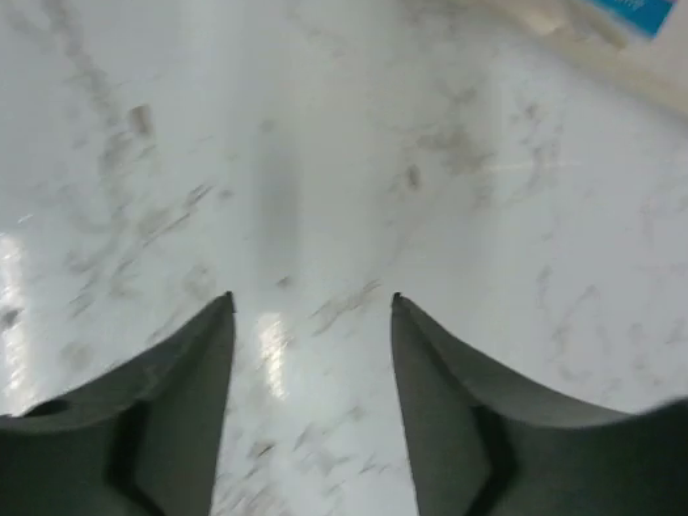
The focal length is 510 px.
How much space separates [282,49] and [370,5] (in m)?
0.05

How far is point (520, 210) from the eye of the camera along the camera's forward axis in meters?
0.27

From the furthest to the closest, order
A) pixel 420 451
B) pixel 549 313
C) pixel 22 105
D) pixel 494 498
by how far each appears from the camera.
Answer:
pixel 549 313
pixel 22 105
pixel 420 451
pixel 494 498

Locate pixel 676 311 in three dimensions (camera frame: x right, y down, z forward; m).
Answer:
(0.194, 0.031, 0.308)

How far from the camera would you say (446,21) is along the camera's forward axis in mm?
246

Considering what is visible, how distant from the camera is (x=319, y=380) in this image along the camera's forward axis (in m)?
0.25

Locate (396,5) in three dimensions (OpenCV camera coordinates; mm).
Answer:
(25, -119, 239)

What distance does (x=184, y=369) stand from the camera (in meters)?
0.09

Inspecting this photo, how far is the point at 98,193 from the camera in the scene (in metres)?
0.21

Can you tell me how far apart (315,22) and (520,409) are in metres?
0.21

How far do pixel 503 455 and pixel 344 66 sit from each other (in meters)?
0.21

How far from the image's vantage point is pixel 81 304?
0.22 m

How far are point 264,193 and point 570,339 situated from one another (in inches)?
7.36

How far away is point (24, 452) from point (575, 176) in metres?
0.28

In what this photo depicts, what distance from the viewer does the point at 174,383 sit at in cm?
8.7

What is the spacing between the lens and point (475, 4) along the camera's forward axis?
18.6 centimetres

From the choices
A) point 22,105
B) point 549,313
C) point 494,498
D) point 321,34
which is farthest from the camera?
point 549,313

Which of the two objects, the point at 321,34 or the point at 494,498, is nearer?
the point at 494,498

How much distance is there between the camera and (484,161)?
0.26m

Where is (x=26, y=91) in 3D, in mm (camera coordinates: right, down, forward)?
(-131, -69, 201)

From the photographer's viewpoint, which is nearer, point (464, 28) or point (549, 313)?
point (464, 28)

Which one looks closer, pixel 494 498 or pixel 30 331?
pixel 494 498

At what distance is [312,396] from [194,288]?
3.07 inches
